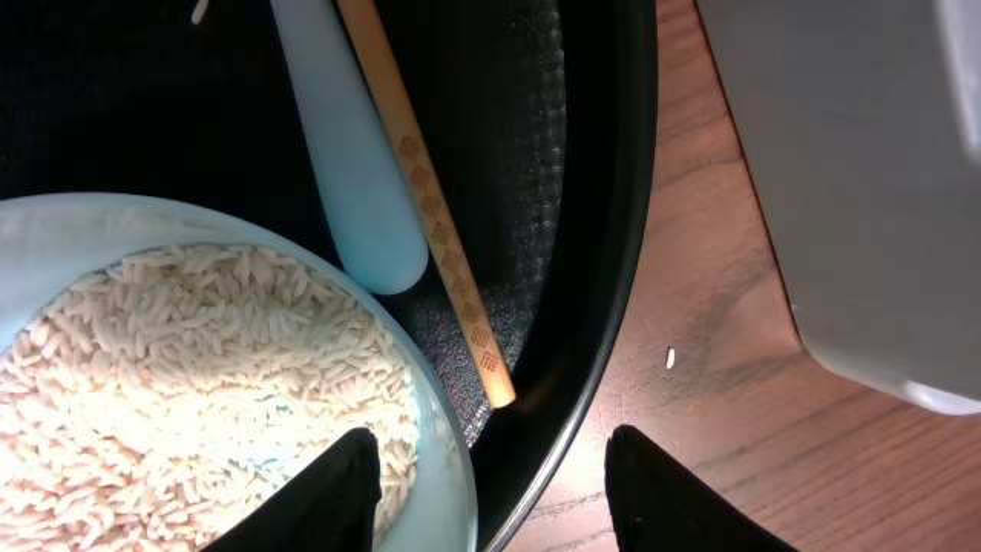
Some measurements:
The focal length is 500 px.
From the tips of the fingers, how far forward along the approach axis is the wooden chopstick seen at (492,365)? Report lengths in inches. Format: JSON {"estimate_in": 1.4}
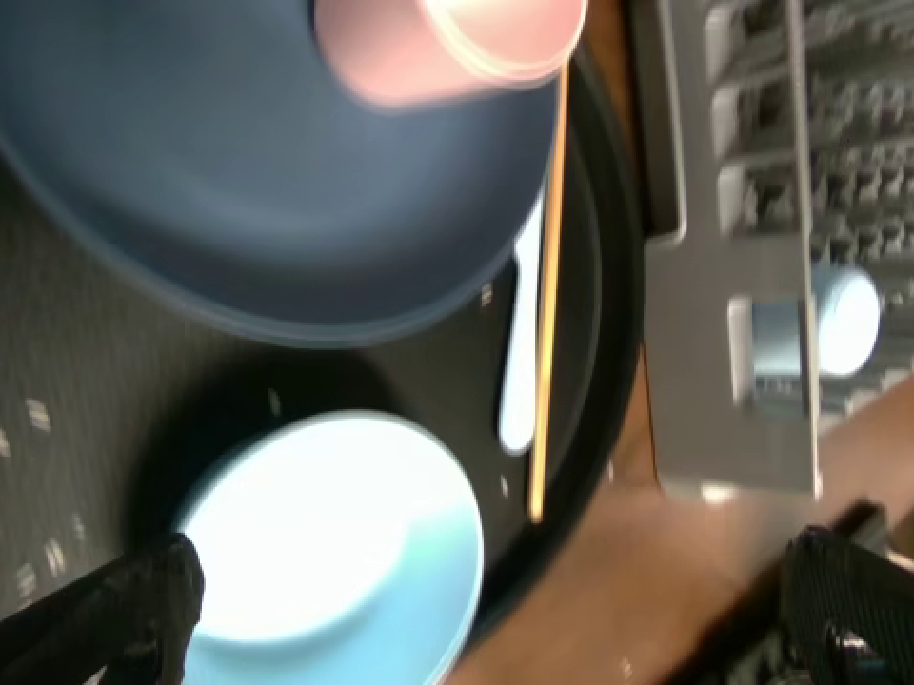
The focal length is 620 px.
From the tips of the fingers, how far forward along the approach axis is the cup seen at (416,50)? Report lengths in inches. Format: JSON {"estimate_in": 5.8}
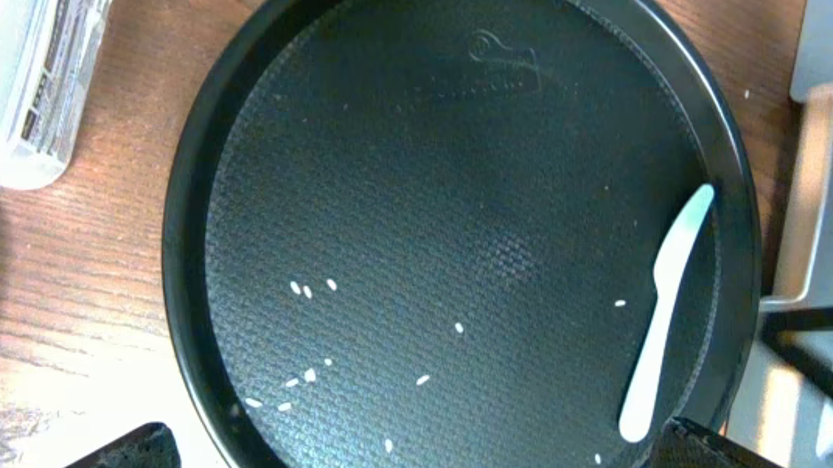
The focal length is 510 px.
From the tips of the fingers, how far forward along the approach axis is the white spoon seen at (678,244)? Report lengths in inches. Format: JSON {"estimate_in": 9.1}
